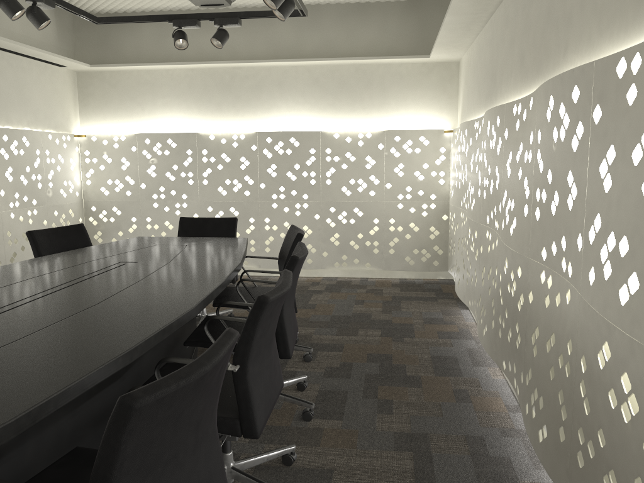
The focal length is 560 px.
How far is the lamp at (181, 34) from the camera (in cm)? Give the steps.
Endpoints: (184, 19), (184, 50)
Physical size: about 20.4 cm
Size in pixels = 50 - 19 = 31 px
Distance from the camera = focal length * physical size / size in pixels = 560 * 20.4 / 31 = 368.5 cm
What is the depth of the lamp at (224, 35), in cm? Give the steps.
Endpoints: (238, 17), (214, 46)
Physical size: about 24.9 cm
Size in pixels = sqrt((238 - 214)^2 + (46 - 17)^2) = 38 px
Distance from the camera = focal length * physical size / size in pixels = 560 * 24.9 / 38 = 366.9 cm
